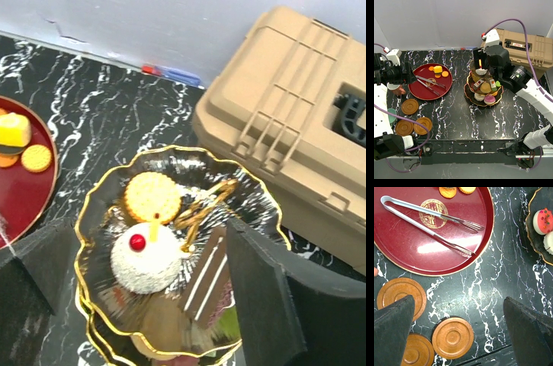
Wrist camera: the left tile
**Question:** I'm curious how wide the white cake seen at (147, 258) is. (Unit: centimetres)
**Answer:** 5.7 centimeters

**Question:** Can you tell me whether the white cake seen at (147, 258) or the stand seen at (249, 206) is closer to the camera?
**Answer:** the white cake

